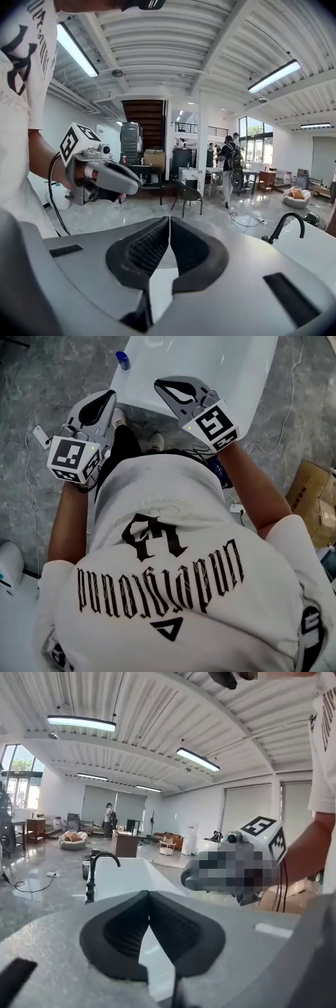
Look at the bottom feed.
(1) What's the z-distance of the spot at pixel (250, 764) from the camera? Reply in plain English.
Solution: In this image, the depth of the spot at pixel (250, 764) is roughly 8.4 feet.
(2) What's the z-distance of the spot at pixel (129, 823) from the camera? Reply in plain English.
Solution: In this image, the depth of the spot at pixel (129, 823) is roughly 18.3 feet.
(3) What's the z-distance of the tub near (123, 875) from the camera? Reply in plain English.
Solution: In this image, the depth of the tub near (123, 875) is roughly 5.0 feet.
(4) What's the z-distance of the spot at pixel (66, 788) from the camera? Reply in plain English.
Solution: In this image, the depth of the spot at pixel (66, 788) is roughly 13.1 feet.
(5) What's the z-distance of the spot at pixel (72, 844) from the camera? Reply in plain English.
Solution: In this image, the depth of the spot at pixel (72, 844) is roughly 9.0 feet.
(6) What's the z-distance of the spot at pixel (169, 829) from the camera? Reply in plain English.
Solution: In this image, the depth of the spot at pixel (169, 829) is roughly 21.1 feet.
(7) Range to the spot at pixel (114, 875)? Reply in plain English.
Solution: The image puts the spot at pixel (114, 875) at a depth of 4.8 feet.
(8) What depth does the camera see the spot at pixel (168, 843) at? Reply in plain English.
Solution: The z-distance from the camera to the spot at pixel (168, 843) is 14.8 feet.
